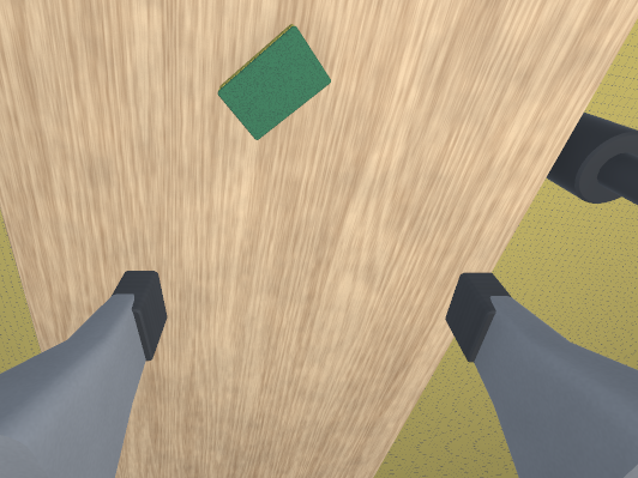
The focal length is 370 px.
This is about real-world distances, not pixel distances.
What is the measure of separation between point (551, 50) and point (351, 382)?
54.4 cm

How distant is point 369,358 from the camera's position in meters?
0.627

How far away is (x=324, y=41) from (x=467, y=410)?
2717mm

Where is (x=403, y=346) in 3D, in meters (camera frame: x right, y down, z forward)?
(0.133, 0.176, 0.622)

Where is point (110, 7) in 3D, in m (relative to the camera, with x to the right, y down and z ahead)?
(-0.187, -0.207, 0.303)

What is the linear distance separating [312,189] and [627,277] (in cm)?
222.1

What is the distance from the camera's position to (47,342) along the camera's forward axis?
1.656ft

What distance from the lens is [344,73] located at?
37.0 centimetres

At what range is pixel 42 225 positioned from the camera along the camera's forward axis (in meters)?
0.404

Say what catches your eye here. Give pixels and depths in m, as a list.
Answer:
- sponge (274, 83): 0.335 m

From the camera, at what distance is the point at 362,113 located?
0.396 metres

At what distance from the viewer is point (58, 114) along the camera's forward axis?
0.342m

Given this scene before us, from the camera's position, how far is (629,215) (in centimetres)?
179.5

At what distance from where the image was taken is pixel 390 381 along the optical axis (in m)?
0.670

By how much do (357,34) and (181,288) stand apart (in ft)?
1.227
